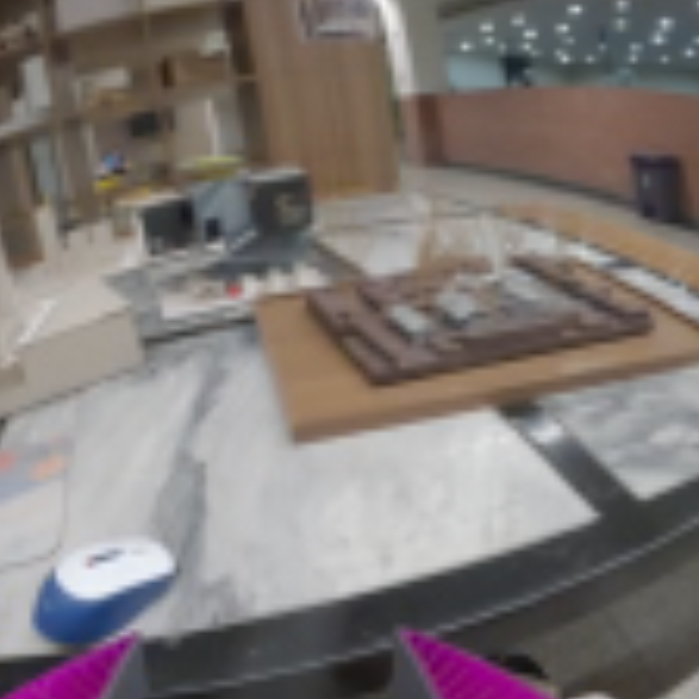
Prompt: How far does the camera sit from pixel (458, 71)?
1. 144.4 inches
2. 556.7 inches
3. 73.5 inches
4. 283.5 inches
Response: 4

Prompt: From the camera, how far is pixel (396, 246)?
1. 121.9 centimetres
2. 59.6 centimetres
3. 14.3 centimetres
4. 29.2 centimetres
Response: 1

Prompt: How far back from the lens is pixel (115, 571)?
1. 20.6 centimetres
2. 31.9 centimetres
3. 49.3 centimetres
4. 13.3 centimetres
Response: 2

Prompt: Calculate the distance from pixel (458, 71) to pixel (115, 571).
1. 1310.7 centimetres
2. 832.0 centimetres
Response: 2

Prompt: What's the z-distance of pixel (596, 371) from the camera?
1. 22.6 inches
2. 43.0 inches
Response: 1

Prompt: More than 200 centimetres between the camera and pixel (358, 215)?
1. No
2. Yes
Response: 1

